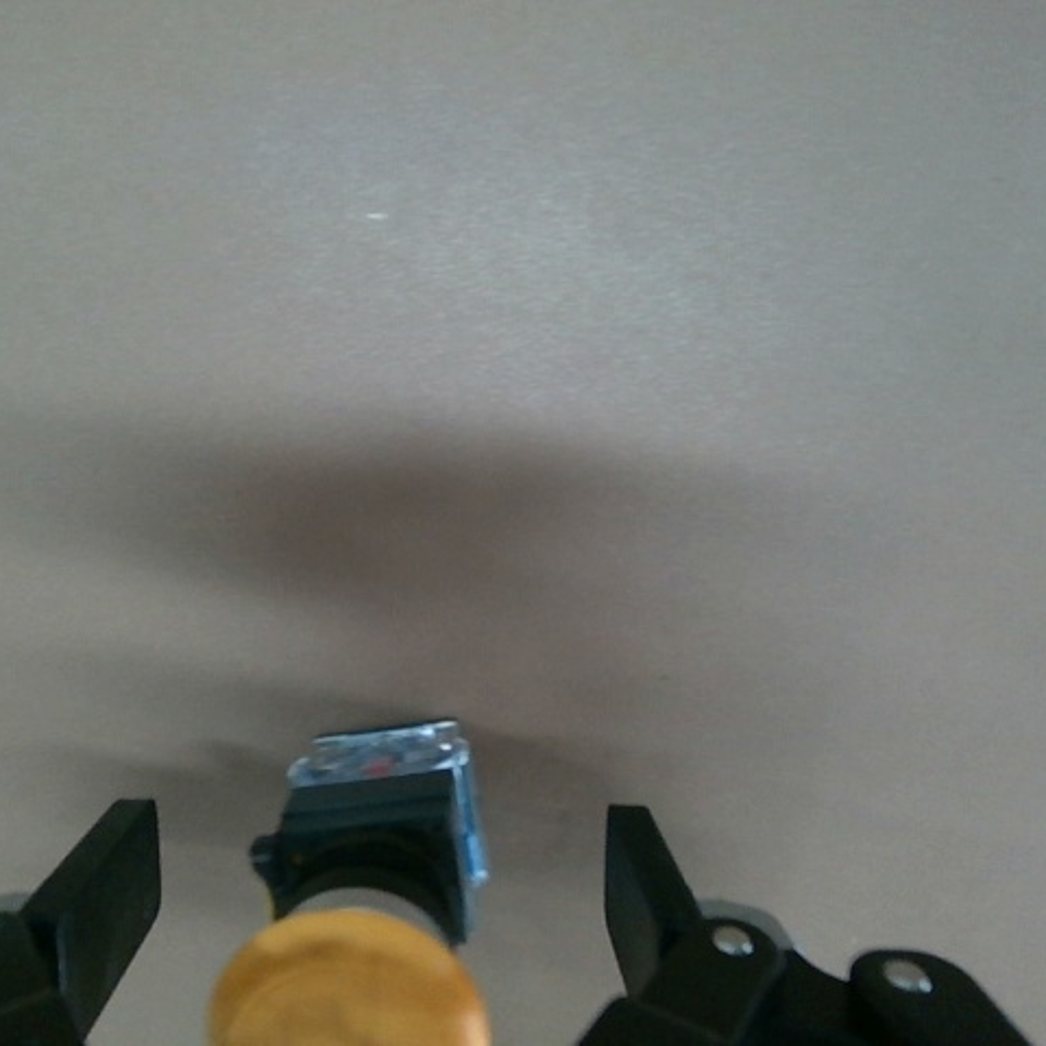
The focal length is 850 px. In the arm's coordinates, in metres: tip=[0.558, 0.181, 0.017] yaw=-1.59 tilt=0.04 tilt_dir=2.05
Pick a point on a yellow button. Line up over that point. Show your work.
Yellow button: pixel (365, 925)
Where the gripper would land: (399, 782)
Gap right in the picture ≈ 0.001 m
Gap up in the picture ≈ 0.013 m (as if seen from straight overhead; perspective puts the point's pixel below the landing spot)
Picture right, in the arm's axes = (cos(yaw), sin(yaw)) = (cos(-1.59), sin(-1.59)) = (-0.019, -1.000)
Picture up, in the arm's axes = (-sin(yaw), cos(yaw)) = (1.000, -0.019)
Move = gap right · picture right + gap up · picture up = 0.001 · (-0.019, -1.000) + 0.013 · (1.000, -0.019) = (0.013, -0.001) m
New position = tip + move = (0.558, 0.181) + (0.013, -0.001) = (0.571, 0.180) m
Length of the move = √(0.013² + (-0.001)²) = 0.013 m
Lined up before the move (within 0.02 m)? 0.013 < 0.02, so yes
